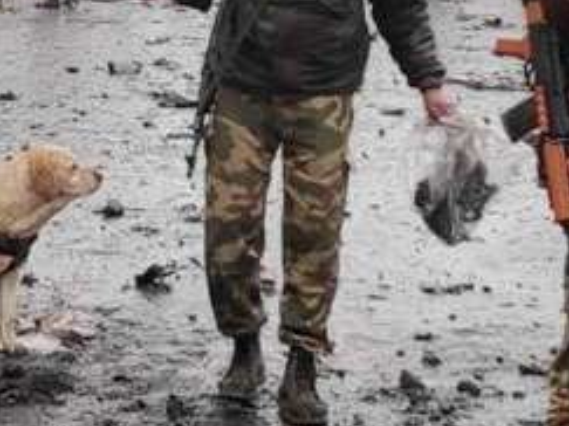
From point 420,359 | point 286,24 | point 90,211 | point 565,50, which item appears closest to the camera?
point 565,50

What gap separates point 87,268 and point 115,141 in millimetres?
3549

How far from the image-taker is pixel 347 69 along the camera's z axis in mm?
5756

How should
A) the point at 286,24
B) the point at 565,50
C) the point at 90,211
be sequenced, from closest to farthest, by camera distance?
the point at 565,50 → the point at 286,24 → the point at 90,211

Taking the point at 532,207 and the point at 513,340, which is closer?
the point at 513,340

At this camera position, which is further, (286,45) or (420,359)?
(420,359)

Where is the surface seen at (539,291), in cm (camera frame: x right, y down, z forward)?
(108, 33, 793)

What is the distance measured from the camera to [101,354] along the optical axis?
21.8ft

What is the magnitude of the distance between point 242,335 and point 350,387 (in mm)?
518

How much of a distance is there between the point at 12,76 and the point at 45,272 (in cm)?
701

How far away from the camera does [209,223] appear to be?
19.2 feet

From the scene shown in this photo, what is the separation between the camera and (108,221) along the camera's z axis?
29.9 ft

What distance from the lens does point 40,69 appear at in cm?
1522

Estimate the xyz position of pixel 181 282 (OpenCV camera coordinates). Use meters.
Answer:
(-0.44, 0.29, 7.86)

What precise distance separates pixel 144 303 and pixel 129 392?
4.39ft

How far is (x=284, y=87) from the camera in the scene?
18.7ft

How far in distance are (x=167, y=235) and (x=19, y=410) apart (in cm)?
298

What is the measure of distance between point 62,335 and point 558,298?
222 cm

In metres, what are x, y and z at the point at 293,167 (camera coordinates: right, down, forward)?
(0.03, -0.14, 5.79)

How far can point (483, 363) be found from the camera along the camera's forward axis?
21.9 feet

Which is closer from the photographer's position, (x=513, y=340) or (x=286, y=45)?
(x=286, y=45)

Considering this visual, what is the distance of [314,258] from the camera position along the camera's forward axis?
5787 mm

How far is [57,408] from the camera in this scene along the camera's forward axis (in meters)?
5.93
